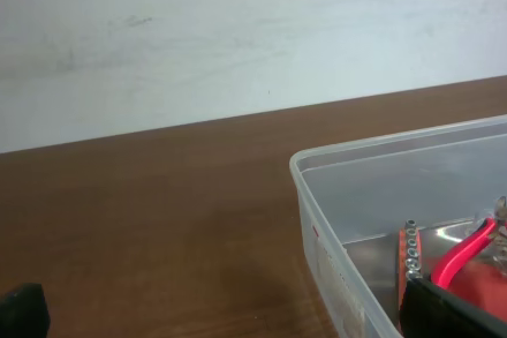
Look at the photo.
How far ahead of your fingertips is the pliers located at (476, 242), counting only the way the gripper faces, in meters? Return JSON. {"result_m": 0.155}
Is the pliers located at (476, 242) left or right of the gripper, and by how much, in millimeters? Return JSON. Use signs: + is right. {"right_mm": 187}
